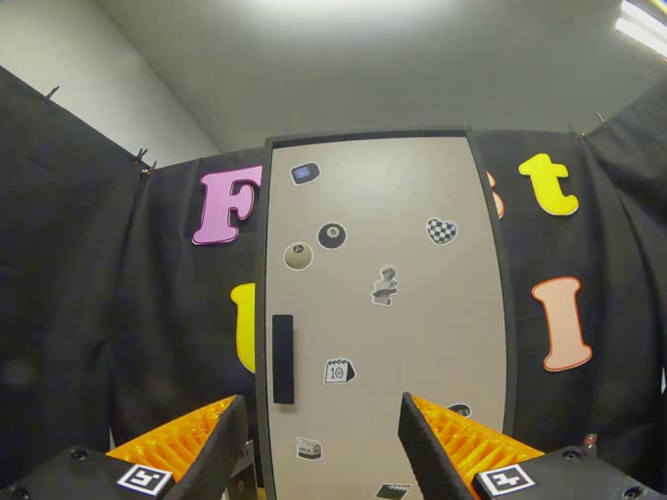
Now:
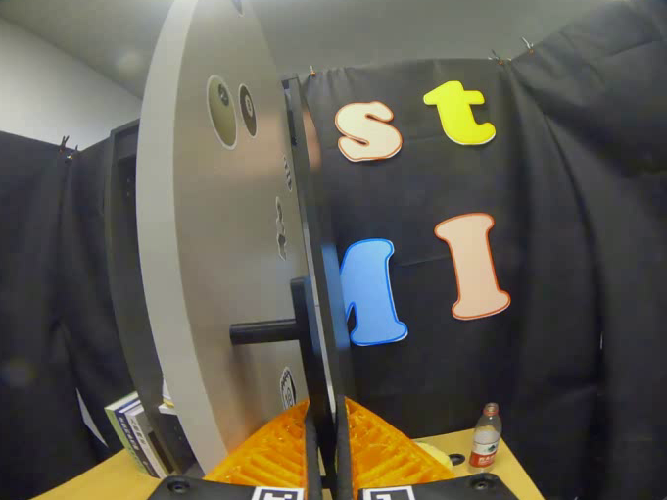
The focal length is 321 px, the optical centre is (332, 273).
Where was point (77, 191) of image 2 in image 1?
[153, 206]
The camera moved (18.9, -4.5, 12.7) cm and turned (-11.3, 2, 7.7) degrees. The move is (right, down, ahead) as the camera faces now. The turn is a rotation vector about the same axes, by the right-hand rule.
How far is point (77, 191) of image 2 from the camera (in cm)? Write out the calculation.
Match in image 1: (153, 206)
Lens distortion: too large to triangulate
Estimated depth: about 90.3 cm
